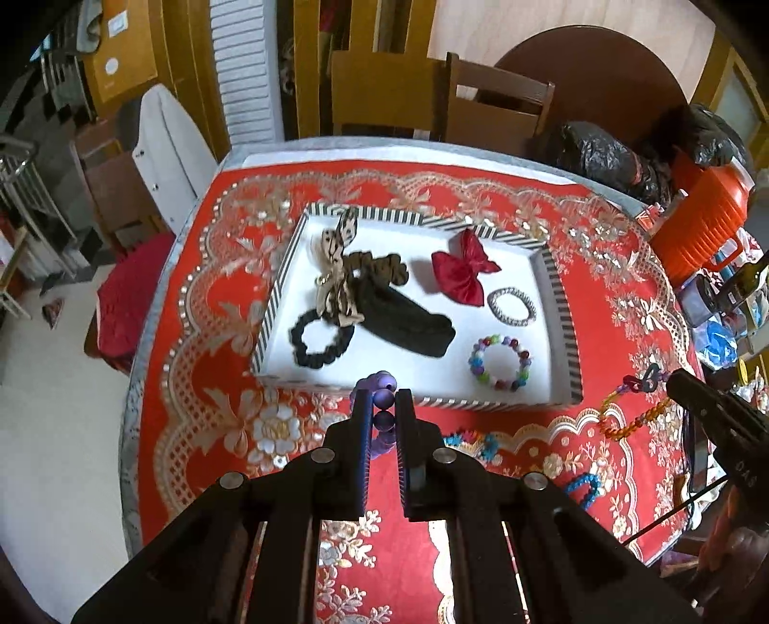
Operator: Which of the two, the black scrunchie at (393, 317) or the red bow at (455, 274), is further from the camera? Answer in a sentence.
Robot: The red bow is farther.
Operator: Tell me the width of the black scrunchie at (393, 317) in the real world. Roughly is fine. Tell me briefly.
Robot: Approximately 5 cm.
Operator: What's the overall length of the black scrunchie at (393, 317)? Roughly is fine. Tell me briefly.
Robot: Somewhere around 10 cm.
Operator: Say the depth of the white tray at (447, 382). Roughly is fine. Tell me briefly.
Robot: 29 cm or so.
